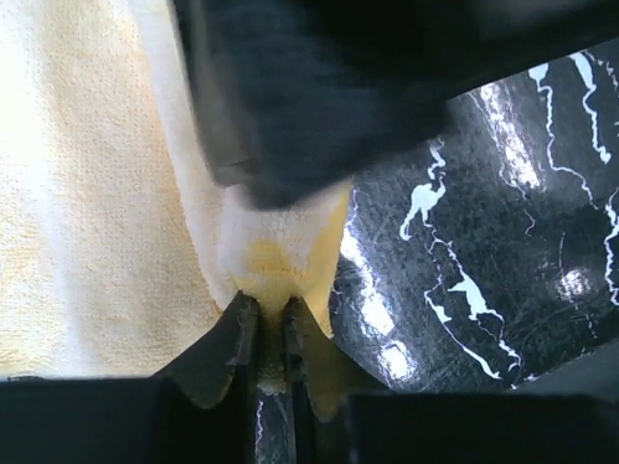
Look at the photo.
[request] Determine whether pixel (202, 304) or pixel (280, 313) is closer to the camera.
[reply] pixel (280, 313)
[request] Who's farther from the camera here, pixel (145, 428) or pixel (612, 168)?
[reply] pixel (612, 168)
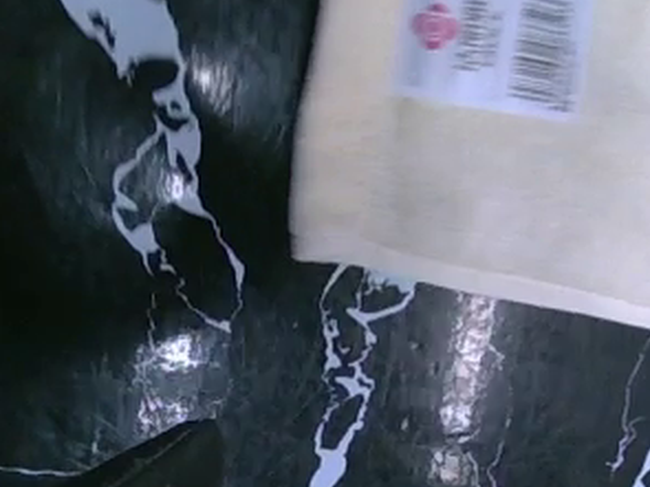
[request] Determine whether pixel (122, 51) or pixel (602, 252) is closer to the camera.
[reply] pixel (122, 51)
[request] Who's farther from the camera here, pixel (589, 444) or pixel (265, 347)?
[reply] pixel (589, 444)
